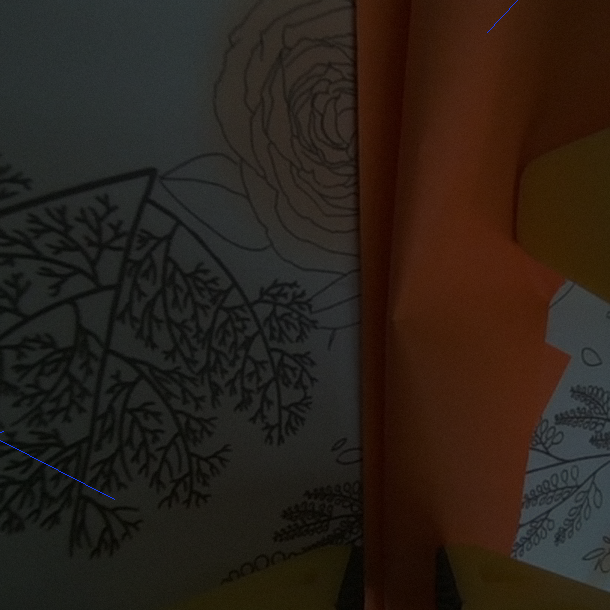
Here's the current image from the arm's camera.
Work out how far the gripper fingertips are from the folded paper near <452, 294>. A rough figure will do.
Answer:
4 cm
